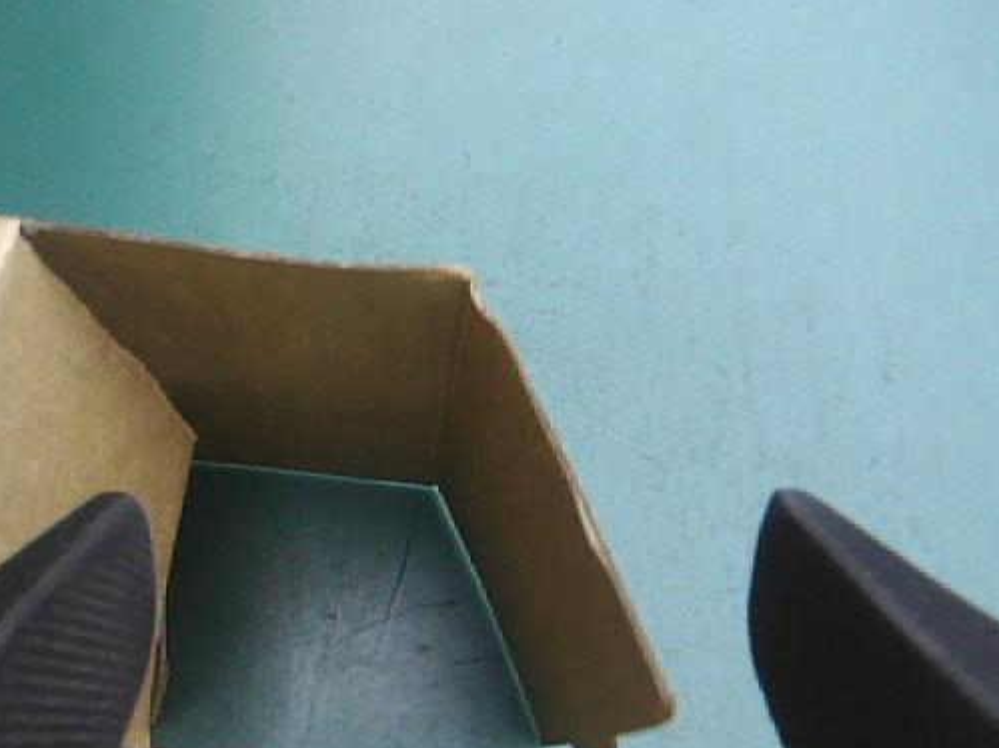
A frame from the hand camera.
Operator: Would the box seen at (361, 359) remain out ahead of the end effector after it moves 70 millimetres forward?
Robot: yes
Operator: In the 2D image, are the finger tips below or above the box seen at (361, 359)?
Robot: below
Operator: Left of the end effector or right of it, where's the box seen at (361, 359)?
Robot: left
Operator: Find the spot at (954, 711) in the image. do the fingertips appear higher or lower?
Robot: higher
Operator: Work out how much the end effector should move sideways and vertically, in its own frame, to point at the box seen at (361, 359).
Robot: 24 millimetres left, 46 millimetres down
